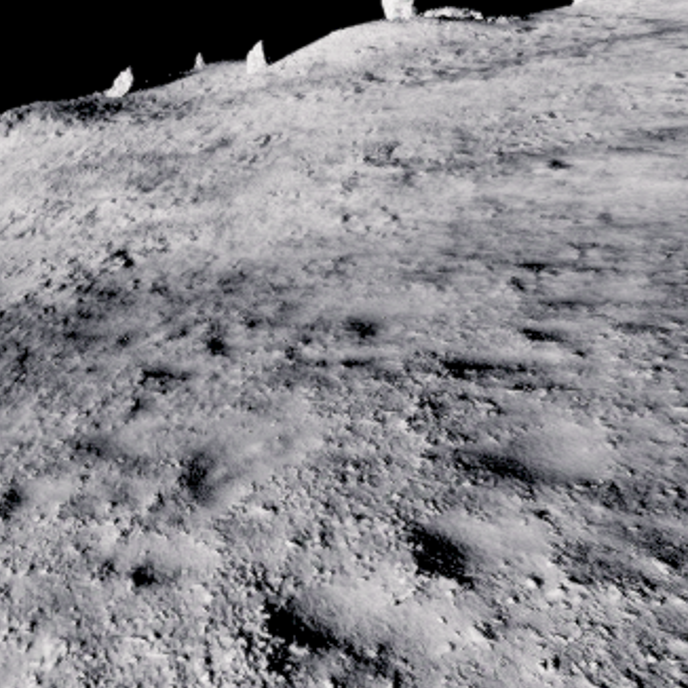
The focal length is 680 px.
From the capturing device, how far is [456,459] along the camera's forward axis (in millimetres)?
5471

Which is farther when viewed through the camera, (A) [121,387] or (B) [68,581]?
(A) [121,387]

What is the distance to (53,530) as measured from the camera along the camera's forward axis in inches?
209

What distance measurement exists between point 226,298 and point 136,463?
6.61 metres

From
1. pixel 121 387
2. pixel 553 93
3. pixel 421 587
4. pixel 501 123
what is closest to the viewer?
pixel 421 587

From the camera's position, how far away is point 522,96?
28.3m

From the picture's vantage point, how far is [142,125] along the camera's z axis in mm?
52859

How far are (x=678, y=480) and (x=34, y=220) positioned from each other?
32.5 metres

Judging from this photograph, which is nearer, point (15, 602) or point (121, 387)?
point (15, 602)

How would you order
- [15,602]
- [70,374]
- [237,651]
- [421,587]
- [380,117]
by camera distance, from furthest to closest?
[380,117], [70,374], [15,602], [421,587], [237,651]

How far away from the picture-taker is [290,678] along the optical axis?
3.41 m

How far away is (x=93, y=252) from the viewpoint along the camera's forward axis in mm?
21947

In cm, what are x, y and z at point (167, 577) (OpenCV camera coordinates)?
(-124, 164, 444)

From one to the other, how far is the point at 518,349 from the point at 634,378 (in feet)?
4.54

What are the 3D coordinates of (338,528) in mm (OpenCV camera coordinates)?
(-46, 1318, 4732)

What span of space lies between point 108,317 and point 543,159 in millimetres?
12156

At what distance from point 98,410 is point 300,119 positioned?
3212cm

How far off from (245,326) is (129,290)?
19.2 ft

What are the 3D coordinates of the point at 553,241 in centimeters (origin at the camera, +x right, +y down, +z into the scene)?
(322, -152, 1215)

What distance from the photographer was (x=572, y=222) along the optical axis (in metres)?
13.2

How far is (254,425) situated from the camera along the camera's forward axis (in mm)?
6736

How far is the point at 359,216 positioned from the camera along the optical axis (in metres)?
18.1

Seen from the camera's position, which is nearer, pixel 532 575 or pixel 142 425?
pixel 532 575
